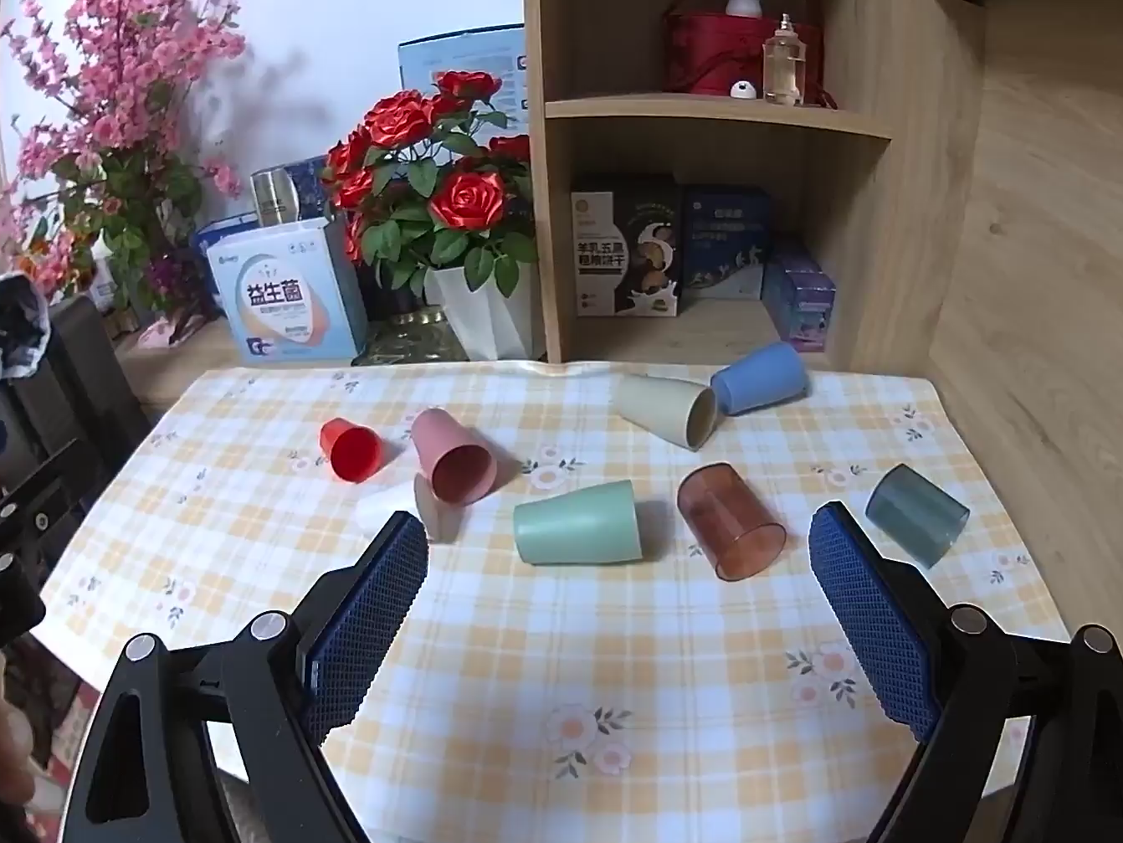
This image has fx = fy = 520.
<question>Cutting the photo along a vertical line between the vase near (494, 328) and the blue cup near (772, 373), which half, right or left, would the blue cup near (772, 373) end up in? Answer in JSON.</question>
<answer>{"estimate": "right"}</answer>
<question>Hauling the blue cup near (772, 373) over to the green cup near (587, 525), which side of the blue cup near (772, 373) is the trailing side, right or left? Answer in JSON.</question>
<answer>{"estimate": "right"}</answer>
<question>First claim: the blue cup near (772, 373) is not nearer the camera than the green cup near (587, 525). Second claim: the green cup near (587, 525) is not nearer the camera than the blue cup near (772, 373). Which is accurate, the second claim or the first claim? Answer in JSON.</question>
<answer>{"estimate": "the first claim"}</answer>
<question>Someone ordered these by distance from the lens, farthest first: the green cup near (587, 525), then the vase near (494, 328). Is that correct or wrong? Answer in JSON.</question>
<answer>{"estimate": "wrong"}</answer>
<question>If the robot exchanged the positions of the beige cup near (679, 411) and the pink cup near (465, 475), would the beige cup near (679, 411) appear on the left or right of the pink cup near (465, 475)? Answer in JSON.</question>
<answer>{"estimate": "left"}</answer>
